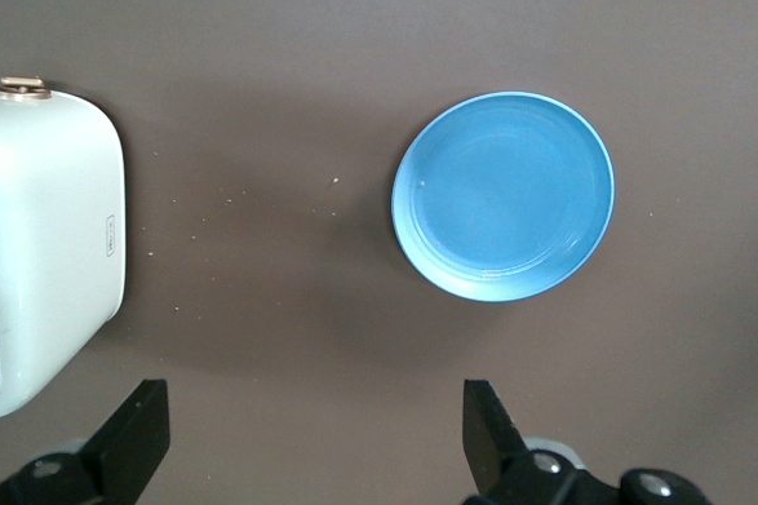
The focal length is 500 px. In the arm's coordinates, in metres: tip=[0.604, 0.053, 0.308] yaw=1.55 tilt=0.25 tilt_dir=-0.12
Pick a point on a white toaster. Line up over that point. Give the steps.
White toaster: pixel (27, 159)
Spot straight below the gripper: (345, 152)
Offset right in the picture ≈ -0.206 m
Offset up in the picture ≈ 0.033 m
Picture right, in the arm's axes = (cos(yaw), sin(yaw)) = (cos(1.55), sin(1.55)) = (0.021, 1.000)
Picture up, in the arm's axes = (-sin(yaw), cos(yaw)) = (-1.000, 0.021)
Move = offset right · picture right + offset up · picture up = -0.206 · (0.021, 1.000) + 0.033 · (-1.000, 0.021) = (-0.037, -0.205) m
Target = tip + move = (0.604, 0.053) + (-0.037, -0.205) = (0.567, -0.152) m
Length of the move = √((-0.037)² + (-0.205)²) = 0.208 m
Already lined up (within 0.02 m)? 0.208 ≥ 0.02, so no
